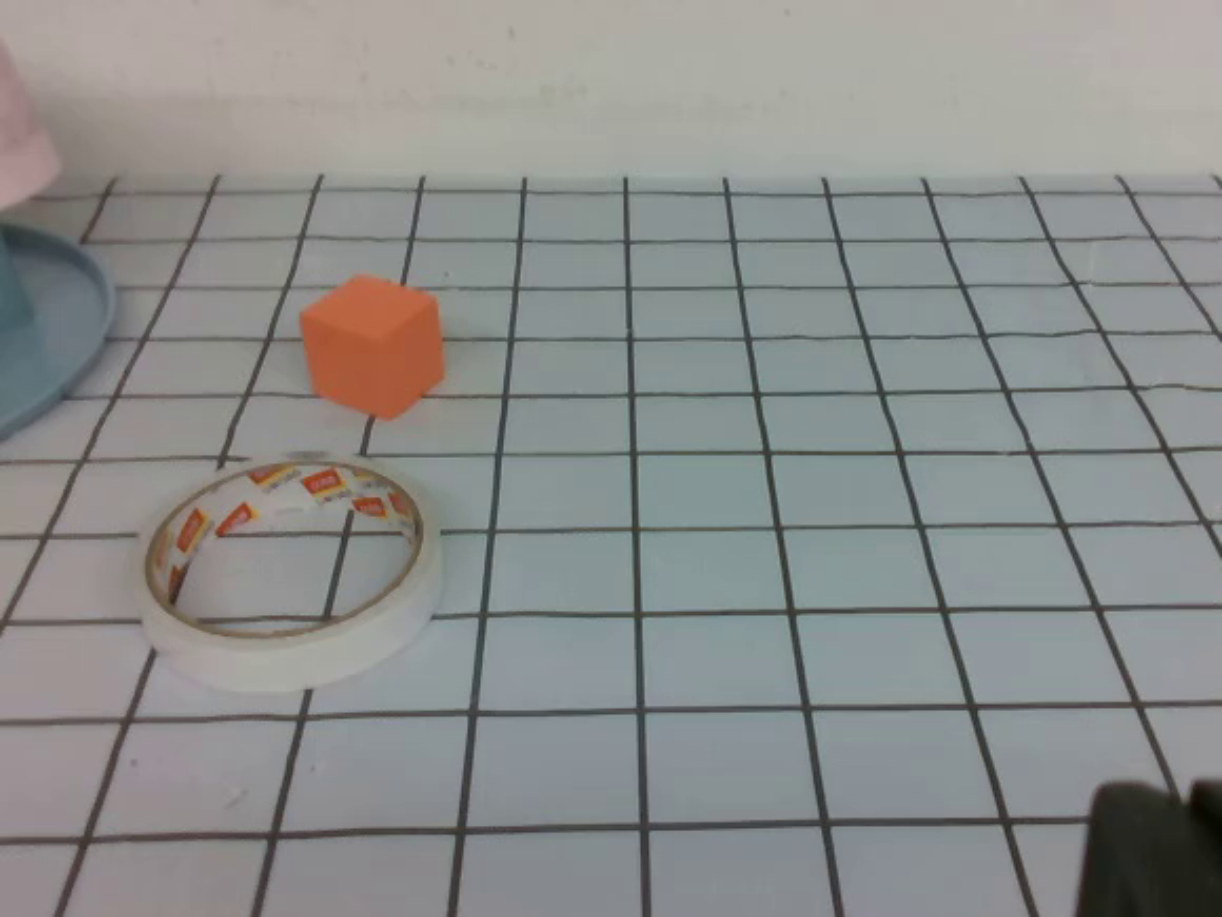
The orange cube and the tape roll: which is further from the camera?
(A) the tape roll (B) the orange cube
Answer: B
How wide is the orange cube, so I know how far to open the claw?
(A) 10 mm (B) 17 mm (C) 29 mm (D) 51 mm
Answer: D
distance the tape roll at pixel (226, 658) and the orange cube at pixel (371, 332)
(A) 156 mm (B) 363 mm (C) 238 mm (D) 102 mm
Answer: A
